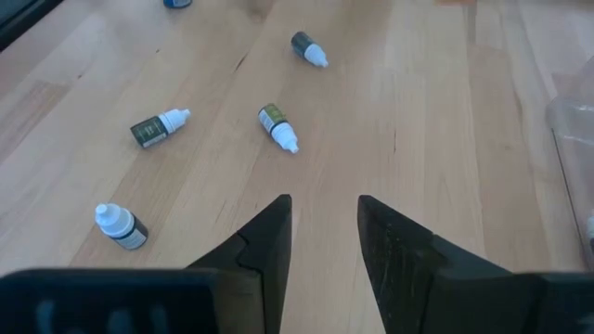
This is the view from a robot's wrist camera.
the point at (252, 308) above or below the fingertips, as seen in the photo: below
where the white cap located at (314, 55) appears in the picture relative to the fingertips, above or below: above
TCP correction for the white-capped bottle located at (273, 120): 1.1 inches left; 0.2 inches up
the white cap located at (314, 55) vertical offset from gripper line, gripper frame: 2.2 inches up
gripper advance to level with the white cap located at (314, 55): 8.9 inches
